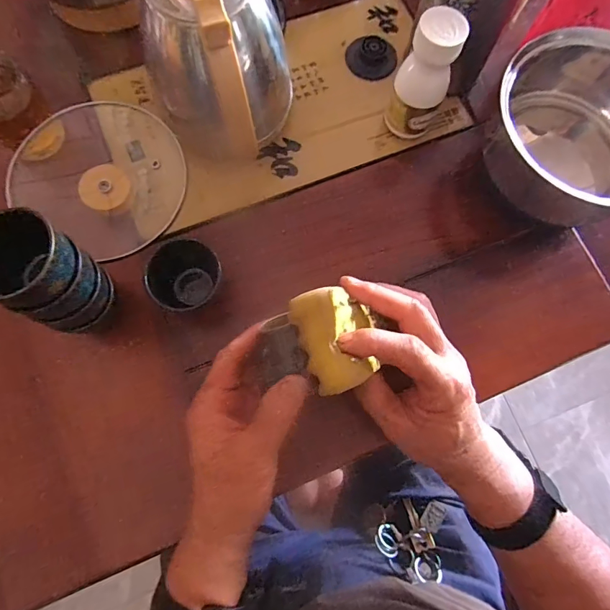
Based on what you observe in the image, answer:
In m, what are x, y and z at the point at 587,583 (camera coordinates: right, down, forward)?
(0.210, 0.207, 0.306)

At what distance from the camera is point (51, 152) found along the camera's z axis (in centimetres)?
40.8

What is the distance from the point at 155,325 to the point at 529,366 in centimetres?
35.7

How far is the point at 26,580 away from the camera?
12.83 inches

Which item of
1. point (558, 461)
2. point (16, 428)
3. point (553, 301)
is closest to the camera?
point (16, 428)

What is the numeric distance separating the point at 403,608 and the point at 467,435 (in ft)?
0.74

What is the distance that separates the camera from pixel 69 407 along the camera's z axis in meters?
0.37

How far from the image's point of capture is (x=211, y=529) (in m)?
0.28

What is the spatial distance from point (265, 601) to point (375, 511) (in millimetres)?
168

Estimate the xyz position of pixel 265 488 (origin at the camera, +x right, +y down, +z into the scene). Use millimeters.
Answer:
(-27, 124, 279)

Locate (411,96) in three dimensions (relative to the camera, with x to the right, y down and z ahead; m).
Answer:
(0.098, -0.191, 0.378)

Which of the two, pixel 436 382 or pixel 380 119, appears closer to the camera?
pixel 436 382

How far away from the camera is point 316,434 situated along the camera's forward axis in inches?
14.35

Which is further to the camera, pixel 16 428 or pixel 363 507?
pixel 363 507

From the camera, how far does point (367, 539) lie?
0.50 meters

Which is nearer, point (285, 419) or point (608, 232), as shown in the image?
point (285, 419)

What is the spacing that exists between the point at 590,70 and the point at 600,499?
3.440 ft

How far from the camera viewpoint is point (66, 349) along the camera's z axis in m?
0.38

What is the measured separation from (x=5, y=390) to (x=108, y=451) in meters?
0.10

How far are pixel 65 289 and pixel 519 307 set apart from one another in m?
0.38

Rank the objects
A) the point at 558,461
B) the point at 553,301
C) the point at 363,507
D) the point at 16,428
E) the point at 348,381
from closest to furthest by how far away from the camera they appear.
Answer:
the point at 348,381, the point at 16,428, the point at 553,301, the point at 363,507, the point at 558,461

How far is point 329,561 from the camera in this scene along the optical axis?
1.545 feet

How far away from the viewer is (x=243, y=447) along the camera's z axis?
27.1 centimetres
